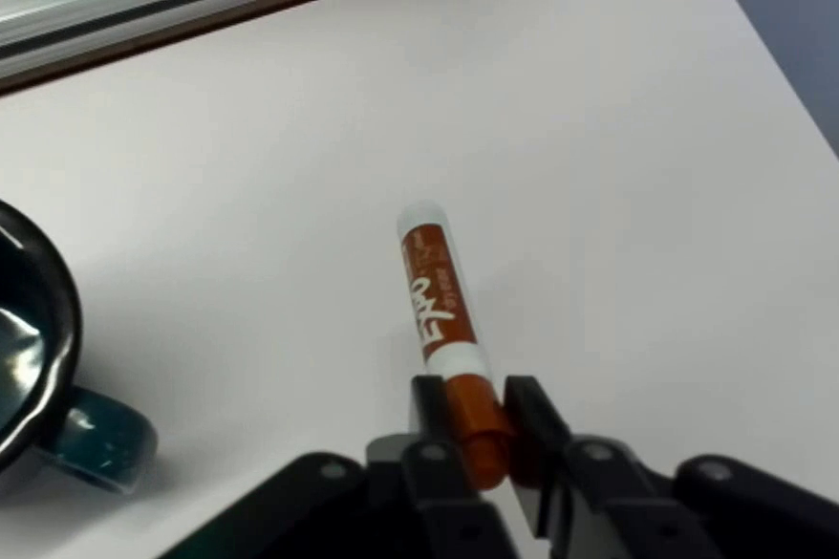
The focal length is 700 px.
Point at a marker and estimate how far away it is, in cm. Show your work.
Position in the image: (457, 359)
Edges: (423, 355), (476, 339)
Apparent size = sqrt((476 - 423)^2 + (355 - 339)^2) = 55 px
Real size ≈ 1.4 cm
Depth = focal length * real size / apparent size = 700 * 1.4 / 55 = 17.8 cm
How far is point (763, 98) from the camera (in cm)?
48.7
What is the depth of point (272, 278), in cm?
34.4
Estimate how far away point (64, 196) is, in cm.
32.2
